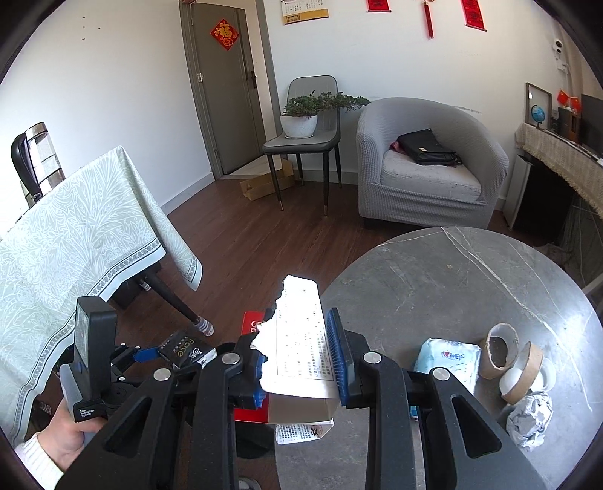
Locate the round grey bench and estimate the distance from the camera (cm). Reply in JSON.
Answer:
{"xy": [452, 271], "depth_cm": 24.4}

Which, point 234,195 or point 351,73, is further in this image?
point 234,195

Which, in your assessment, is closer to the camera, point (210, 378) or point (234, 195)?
point (210, 378)

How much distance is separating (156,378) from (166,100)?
2.16 m

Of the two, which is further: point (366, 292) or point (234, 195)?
point (234, 195)

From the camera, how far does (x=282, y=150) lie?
1183 millimetres

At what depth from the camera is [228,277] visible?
104.8 cm

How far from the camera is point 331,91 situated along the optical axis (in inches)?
46.67

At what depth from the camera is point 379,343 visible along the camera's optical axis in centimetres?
19.5

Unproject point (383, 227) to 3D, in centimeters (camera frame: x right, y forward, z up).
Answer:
(44.6, 119.4, 14.2)

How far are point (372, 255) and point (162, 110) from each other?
2.04 meters

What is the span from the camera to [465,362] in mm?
140

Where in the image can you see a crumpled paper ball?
[530,418]

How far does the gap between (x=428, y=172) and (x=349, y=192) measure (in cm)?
73.2

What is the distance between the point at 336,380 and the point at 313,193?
160.4 cm

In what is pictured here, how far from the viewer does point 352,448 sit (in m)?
0.12

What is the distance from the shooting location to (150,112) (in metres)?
1.30

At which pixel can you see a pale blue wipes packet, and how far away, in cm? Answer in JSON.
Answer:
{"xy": [449, 360], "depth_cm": 14.7}

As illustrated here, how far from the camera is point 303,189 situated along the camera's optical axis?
1680mm

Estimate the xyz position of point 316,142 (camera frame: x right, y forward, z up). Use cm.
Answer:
(8.2, 112.6, 59.3)

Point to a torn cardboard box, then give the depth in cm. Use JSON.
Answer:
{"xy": [302, 339], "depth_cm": 9.7}
